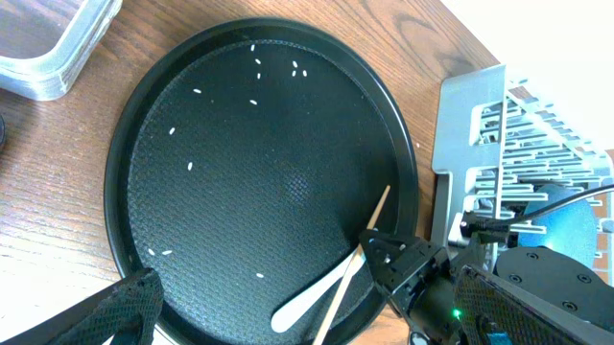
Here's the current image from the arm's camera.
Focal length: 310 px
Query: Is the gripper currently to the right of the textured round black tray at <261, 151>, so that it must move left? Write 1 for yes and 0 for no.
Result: 1
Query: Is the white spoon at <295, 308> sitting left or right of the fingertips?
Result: My answer: left.
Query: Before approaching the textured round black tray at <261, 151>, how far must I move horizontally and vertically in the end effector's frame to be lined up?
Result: The gripper should go 4.9 centimeters left and 4.9 centimeters down.
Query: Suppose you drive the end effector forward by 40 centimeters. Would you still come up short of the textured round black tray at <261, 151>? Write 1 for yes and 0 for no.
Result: 0
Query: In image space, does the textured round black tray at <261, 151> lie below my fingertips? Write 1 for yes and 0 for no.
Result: 0.
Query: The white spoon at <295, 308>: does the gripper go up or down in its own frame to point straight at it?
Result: For pointing at the white spoon at <295, 308>, the required vertical shift in the end effector's frame is down.
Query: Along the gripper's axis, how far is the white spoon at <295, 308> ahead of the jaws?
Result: 16.0 centimeters ahead.
